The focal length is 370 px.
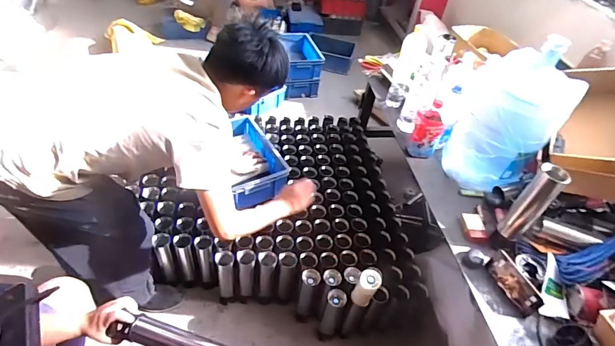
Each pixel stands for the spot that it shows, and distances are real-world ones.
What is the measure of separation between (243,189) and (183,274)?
1.500 ft

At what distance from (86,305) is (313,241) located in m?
0.765

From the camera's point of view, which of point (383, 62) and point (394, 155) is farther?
point (394, 155)

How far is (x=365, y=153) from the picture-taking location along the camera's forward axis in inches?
74.27

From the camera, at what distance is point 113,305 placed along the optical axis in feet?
2.944

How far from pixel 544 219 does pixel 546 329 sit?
12.27 inches

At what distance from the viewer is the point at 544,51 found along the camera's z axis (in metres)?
1.082

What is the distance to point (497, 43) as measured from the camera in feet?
6.198

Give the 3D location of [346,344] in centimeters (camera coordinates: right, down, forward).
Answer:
(16.0, 69.4, 150.8)

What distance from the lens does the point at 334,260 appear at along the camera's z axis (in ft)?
4.574

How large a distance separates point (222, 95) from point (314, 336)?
104.5 centimetres

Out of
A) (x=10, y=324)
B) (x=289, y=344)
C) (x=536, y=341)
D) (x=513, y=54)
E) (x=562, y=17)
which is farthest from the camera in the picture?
(x=562, y=17)

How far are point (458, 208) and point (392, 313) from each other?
19.20 inches

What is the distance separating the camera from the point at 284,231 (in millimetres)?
1484

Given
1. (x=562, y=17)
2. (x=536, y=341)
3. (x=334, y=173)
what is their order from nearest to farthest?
(x=536, y=341) → (x=334, y=173) → (x=562, y=17)

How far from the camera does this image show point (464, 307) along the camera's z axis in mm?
1281

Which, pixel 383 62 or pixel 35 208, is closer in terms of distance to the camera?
pixel 35 208

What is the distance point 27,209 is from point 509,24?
2.657 m

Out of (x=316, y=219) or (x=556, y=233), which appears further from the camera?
(x=316, y=219)

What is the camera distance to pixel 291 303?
4.930 feet

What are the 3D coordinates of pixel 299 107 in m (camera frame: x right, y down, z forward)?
(-0.054, -0.464, 2.627)

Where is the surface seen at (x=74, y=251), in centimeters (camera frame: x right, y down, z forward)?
(-69.3, 23.2, 110.3)

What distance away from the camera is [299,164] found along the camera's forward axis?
1.757 meters
